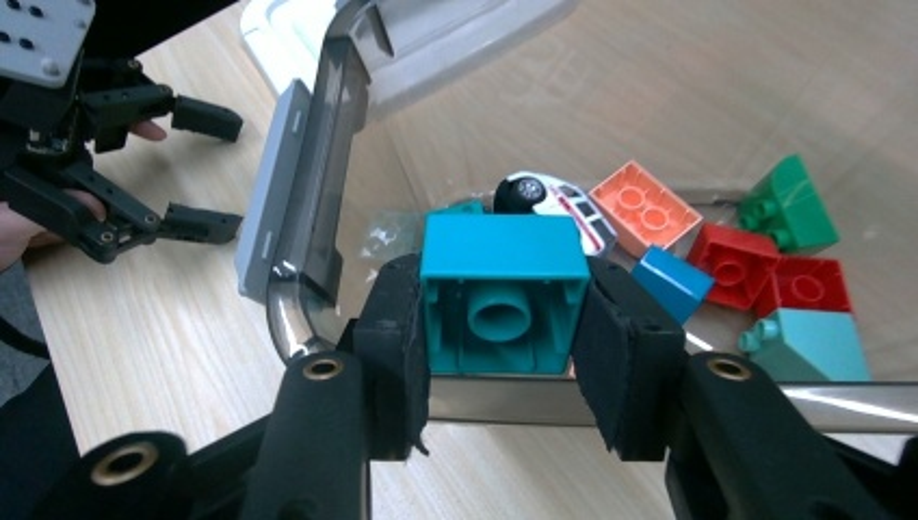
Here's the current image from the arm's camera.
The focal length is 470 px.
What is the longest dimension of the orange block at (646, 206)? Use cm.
4.9 centimetres end to end.
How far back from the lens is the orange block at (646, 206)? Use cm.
About 24.3 centimetres from the camera.
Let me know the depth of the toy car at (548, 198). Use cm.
It's about 22.7 centimetres away.
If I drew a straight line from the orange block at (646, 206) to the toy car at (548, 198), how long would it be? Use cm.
Best guess: 5.6 centimetres.
